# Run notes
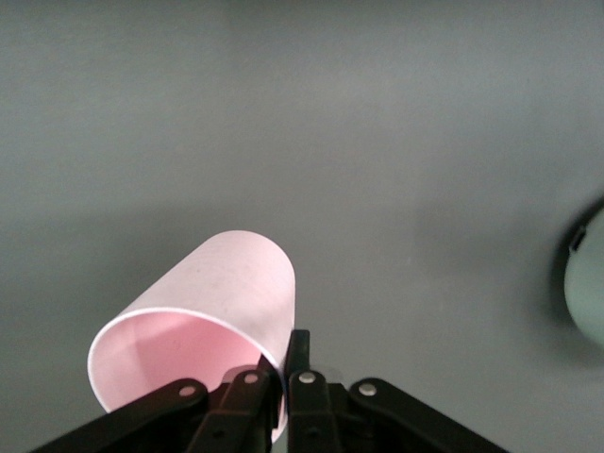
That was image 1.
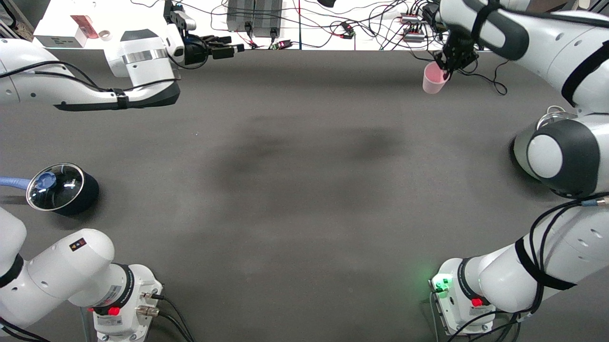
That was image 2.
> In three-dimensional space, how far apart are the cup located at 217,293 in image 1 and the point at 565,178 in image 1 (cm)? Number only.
49.8
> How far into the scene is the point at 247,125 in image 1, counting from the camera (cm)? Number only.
39.8
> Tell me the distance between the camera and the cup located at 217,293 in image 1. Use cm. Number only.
12.3
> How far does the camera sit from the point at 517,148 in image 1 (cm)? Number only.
43.9
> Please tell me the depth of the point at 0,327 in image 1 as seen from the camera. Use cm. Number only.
43.4
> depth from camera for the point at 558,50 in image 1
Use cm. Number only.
41.1
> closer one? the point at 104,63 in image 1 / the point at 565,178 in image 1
point at 104,63 in image 1
